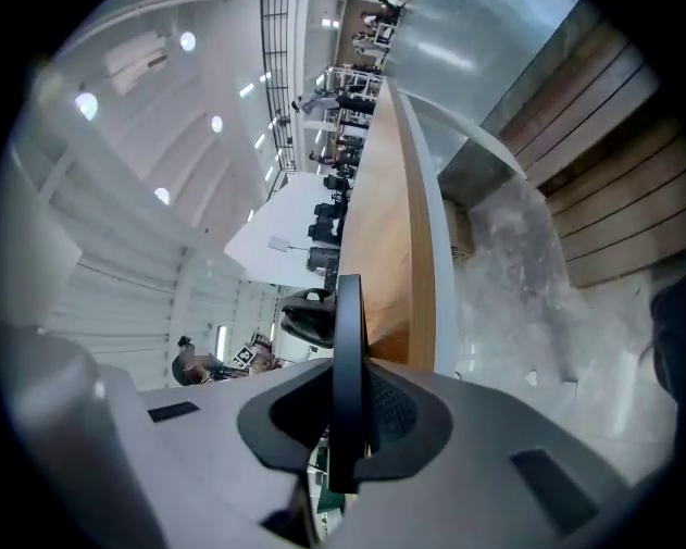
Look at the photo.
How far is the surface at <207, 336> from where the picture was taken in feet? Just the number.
7.9
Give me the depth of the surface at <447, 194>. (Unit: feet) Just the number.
2.8
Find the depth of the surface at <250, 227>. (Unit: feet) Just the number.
12.4
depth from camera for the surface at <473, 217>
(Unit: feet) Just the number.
2.7
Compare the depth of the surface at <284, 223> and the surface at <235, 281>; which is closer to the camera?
surface at <235, 281>
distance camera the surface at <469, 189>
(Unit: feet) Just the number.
2.5
